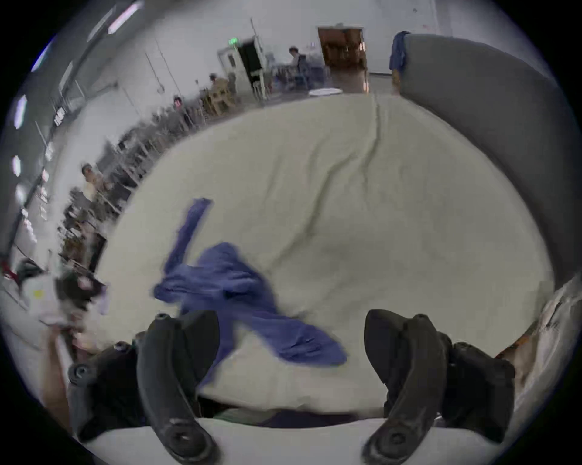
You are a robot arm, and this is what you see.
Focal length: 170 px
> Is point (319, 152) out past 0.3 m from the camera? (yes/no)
yes
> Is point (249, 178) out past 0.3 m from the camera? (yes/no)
yes
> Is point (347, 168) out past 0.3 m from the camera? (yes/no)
yes
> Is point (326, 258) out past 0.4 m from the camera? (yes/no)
no
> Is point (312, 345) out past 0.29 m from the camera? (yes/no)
no
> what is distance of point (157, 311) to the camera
337 mm
